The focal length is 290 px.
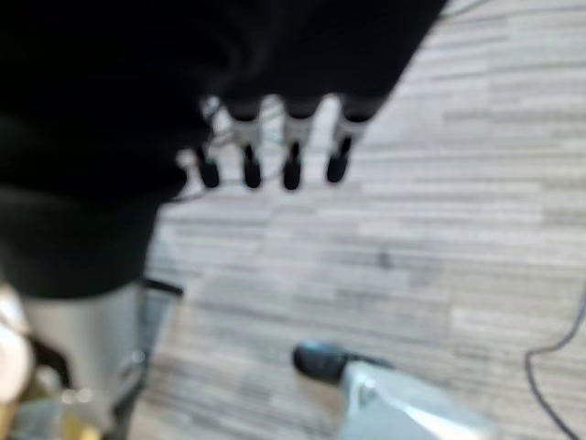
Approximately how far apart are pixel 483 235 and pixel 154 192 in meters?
0.65

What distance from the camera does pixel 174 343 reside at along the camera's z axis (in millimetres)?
691

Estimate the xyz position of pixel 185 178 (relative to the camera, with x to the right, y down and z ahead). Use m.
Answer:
(-0.026, -0.015, 0.079)

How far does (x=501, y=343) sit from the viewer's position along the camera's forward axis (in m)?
0.49

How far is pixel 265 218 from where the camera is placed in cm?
73.5

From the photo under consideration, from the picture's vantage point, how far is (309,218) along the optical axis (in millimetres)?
695

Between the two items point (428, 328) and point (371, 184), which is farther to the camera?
point (371, 184)

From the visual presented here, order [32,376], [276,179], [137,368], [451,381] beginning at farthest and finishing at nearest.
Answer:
[276,179]
[451,381]
[32,376]
[137,368]

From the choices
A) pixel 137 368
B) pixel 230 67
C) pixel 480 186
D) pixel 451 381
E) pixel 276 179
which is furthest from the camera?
pixel 276 179

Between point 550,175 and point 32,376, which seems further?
point 550,175

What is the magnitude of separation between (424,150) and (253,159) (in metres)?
0.63

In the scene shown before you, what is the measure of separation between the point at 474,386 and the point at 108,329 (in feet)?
1.90

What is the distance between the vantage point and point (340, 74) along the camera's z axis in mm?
80

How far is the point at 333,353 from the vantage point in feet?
1.79

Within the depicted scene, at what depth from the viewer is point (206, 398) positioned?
62.1 centimetres

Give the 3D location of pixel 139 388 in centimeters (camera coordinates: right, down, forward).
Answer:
(-32.7, 35.9, 67.6)

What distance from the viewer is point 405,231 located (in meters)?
0.61

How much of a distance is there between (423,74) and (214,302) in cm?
77.6

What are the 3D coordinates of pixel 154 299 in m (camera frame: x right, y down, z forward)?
(-0.328, 0.170, 0.758)

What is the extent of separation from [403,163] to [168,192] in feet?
2.26

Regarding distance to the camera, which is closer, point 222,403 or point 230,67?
point 230,67

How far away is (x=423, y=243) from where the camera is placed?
592 millimetres
